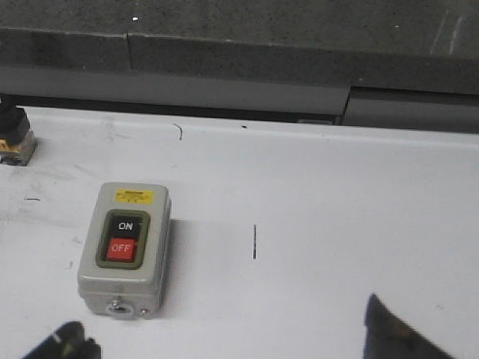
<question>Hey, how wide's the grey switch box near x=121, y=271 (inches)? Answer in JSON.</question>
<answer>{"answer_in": 2.4}</answer>
